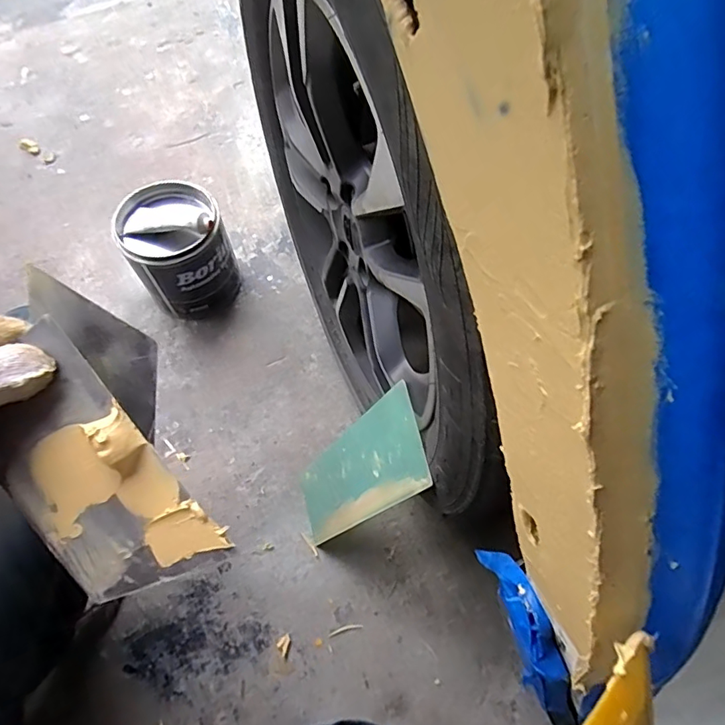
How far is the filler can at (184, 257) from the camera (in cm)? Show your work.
Endpoints: (148, 184), (200, 316)
Physical size ≈ 22.5 cm
Size in the image = √((200 - 148)² + (316 - 184)²) = 142 px
Focal length ≈ 510 px
Distance from the camera = focal length · physical size / size in the image = 510 · 22.5 / 142 = 80.8 cm
